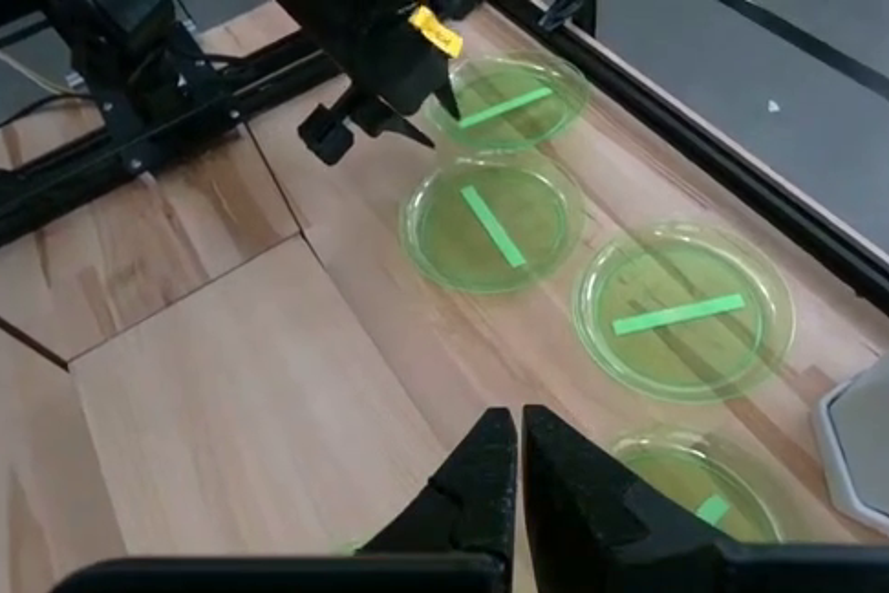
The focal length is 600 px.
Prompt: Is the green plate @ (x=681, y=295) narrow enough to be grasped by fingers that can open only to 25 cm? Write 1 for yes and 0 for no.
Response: 1

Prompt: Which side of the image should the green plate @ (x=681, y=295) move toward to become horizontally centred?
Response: Left

